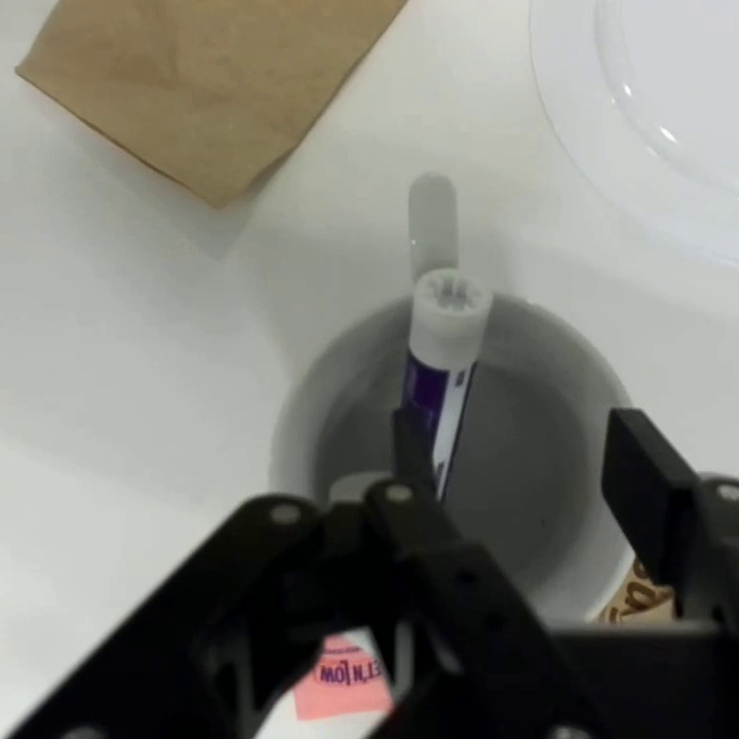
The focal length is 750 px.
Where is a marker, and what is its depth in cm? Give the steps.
Pixel: (452, 299)
Opposite edges: (406, 374), (469, 390)
Apparent size = √((469 − 406)² + (390 − 374)²) = 65 px
Physical size ≈ 1.6 cm
Depth = focal length × physical size ÷ apparent size = 750 × 1.6 ÷ 65 = 18.5 cm
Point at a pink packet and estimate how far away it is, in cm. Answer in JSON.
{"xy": [343, 689], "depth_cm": 26.4}
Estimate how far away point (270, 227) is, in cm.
29.2
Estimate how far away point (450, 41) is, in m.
0.301
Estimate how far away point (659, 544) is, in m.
0.137
